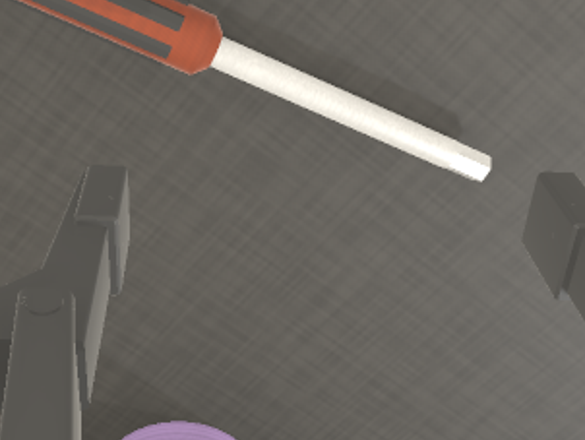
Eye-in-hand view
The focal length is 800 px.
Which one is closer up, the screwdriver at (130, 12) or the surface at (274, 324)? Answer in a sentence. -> The screwdriver at (130, 12) is in front.
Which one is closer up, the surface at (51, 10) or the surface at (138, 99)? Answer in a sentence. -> The surface at (51, 10) is in front.
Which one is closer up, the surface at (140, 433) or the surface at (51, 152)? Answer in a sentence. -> The surface at (51, 152) is in front.
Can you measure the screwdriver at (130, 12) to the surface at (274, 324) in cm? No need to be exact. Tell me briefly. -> 10cm
